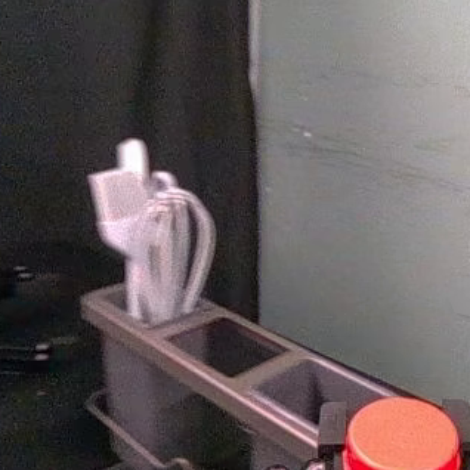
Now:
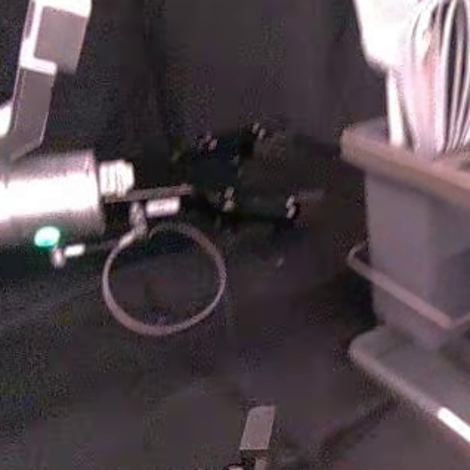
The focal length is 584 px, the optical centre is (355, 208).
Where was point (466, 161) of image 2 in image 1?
[175, 332]
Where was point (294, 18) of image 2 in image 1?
[92, 139]
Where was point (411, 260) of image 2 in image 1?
[137, 410]
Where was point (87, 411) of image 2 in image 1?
out of view
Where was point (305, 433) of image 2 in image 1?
out of view
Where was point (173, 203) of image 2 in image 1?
out of view
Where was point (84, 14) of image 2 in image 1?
out of view
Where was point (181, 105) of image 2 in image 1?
out of view
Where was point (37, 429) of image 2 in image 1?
out of view
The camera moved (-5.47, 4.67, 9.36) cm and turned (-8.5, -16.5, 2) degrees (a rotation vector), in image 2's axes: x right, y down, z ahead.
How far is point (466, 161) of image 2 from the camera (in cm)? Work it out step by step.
In image 1: (175, 332)
Lens distortion: small
Without the rotation = (175, 332) rotated by (8.5, 16.5, -2) degrees = (353, 243)
Shift in x = 353 − 466 = -113 px
Pixels from centre = 353 − 355 = -2 px
Depth = (focal length × move right − pixels from centre × move ahead) / shift = (584 × (-5.47) − (-2) × 9.36) / (-113) = (-3194.48 − (-18.72)) / (-113) = -3175.76 / (-113) = 28.1 cm
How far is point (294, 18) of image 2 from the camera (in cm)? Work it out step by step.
In image 1: (92, 139)
Lens distortion: small
Without the rotation = (92, 139) rotated by (8.5, 16.5, -2) degrees = (268, 64)
Shift in y = 64 − 18 = 46 px
Pixels from centre = 64 − 208 = -144 px
Depth = (focal length × move down − pixels from centre × move ahead) / shift = (584 × 4.67 − (-144) × 9.36) / 46 = (2727.28 − (-1347.84)) / 46 = 4075.12 / 46 = 88.6 cm
